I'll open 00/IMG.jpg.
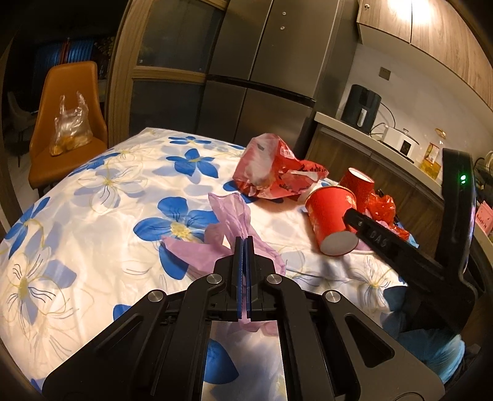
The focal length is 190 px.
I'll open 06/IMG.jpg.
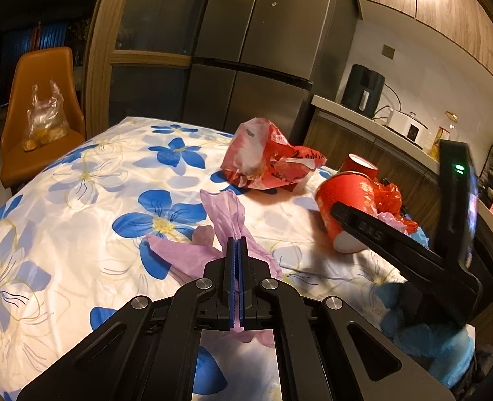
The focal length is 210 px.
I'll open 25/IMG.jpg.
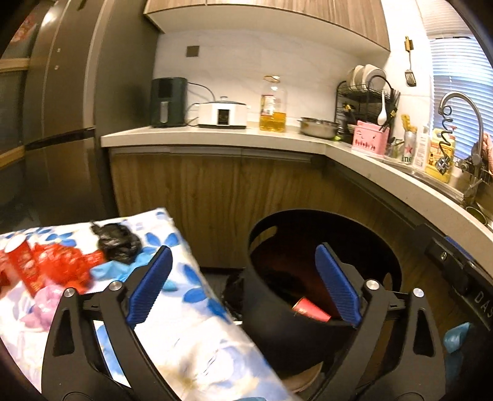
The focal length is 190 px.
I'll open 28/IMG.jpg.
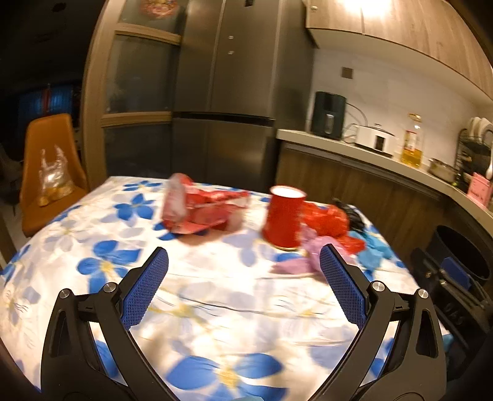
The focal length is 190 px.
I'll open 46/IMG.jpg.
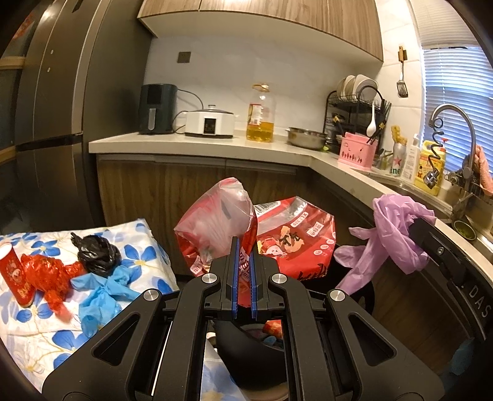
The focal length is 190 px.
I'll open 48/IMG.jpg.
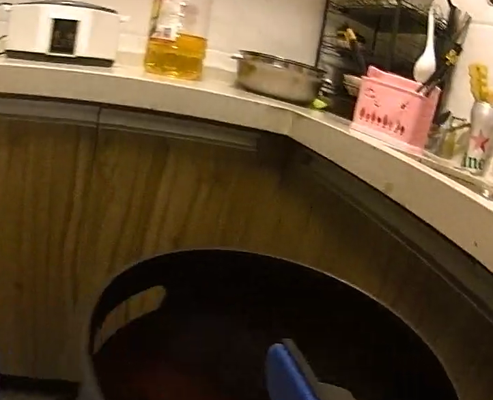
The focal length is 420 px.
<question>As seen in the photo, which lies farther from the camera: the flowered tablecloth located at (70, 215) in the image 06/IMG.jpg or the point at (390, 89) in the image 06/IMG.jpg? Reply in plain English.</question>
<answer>Of the flowered tablecloth located at (70, 215) in the image 06/IMG.jpg and the point at (390, 89) in the image 06/IMG.jpg, the more distant from the viewpoint is the point at (390, 89) in the image 06/IMG.jpg.</answer>
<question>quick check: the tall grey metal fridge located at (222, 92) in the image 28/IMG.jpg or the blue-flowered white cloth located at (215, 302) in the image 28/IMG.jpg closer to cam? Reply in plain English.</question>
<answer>Between the tall grey metal fridge located at (222, 92) in the image 28/IMG.jpg and the blue-flowered white cloth located at (215, 302) in the image 28/IMG.jpg, the lens is nearest to the blue-flowered white cloth.</answer>
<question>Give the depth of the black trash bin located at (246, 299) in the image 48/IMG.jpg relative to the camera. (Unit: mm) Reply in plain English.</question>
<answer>The camera is separated from the black trash bin located at (246, 299) in the image 48/IMG.jpg by 314 mm.</answer>
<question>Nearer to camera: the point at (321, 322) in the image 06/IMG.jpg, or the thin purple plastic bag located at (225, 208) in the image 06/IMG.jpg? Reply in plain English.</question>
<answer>From the camera's viewpoint, the closer of the point at (321, 322) in the image 06/IMG.jpg and the thin purple plastic bag located at (225, 208) in the image 06/IMG.jpg is the point at (321, 322) in the image 06/IMG.jpg.</answer>
